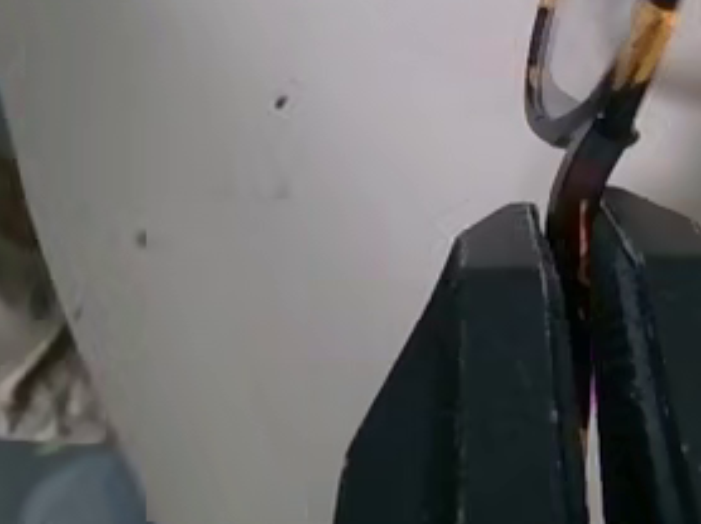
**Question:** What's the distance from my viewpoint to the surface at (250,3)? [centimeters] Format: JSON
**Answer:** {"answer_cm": 17.9}

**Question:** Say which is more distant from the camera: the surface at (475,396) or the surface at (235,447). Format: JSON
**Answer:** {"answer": "surface at (235,447)"}

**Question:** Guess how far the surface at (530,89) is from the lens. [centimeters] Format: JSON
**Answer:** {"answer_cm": 13.0}

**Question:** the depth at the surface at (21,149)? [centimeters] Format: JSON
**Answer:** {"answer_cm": 21.4}

